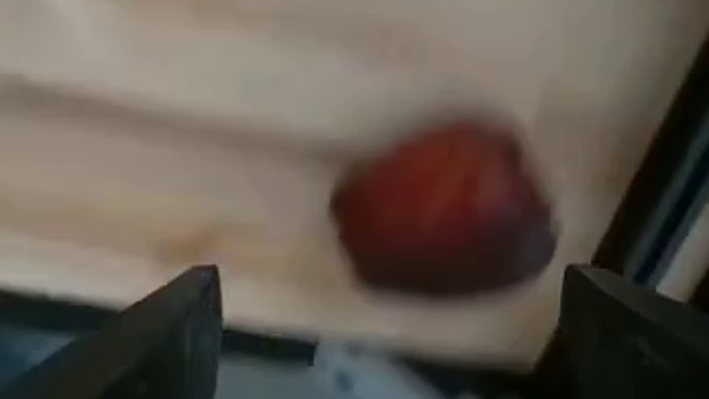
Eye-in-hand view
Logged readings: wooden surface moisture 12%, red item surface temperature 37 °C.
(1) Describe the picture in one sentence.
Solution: A blurry wrist-camera view of a dark red, roundish lump on a pale wood-like surface, with dark gripper fingers at the lower left and right.
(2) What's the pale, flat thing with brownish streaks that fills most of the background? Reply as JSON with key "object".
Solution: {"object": "light wood-like surface"}
(3) Jaw opening for the beet @ (443,206) in inches? Number only.
Solution: 2.9
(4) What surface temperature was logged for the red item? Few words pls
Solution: 37 °C
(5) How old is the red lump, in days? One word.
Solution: Unknown
(6) Along the viewing direction, how far away is the beet @ (443,206) in inches? Number only.
Solution: 9.1
